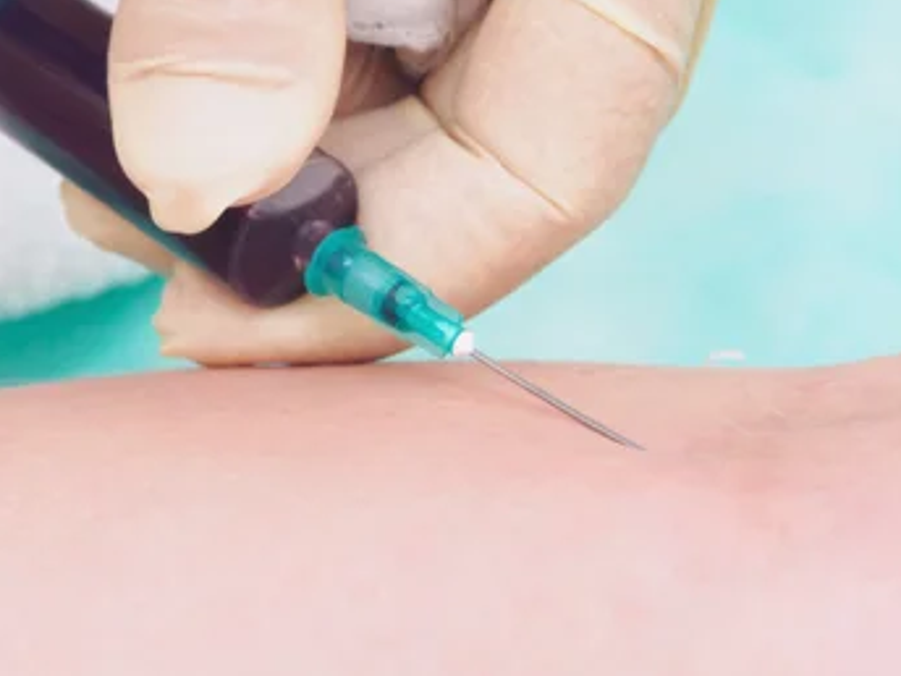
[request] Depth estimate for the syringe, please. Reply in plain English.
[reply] About 243 mm from the camera.
